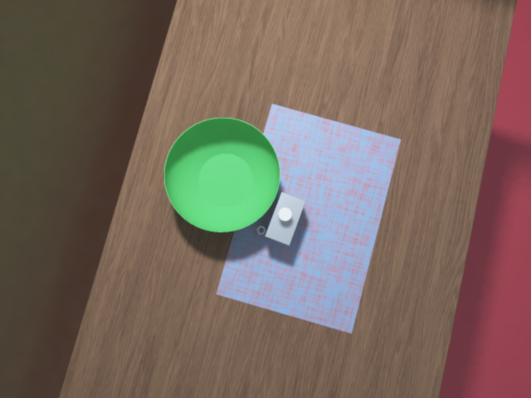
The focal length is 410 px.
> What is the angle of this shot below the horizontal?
83 degrees
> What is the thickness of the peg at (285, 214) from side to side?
3 cm
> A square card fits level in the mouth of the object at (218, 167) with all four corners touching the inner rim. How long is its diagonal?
25 cm
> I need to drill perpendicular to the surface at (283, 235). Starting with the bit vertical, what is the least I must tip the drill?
0 degrees
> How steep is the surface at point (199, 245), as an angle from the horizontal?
0 degrees
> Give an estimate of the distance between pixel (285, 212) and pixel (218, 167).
21 cm
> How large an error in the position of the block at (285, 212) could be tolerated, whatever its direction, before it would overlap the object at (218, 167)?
1 cm
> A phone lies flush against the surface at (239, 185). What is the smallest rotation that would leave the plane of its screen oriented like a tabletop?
0 degrees
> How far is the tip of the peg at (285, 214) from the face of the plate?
2 cm
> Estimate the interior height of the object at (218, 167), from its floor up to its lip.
9 cm
